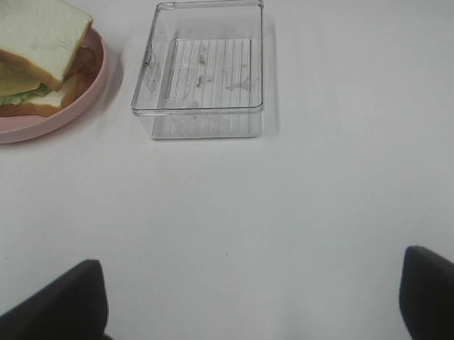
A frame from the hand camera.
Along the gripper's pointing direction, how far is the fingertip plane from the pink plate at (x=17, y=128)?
30.9 cm.
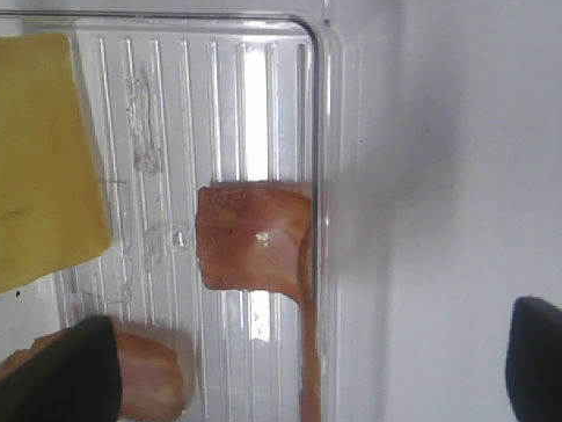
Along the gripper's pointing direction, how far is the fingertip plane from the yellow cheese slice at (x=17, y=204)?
9.2 cm.
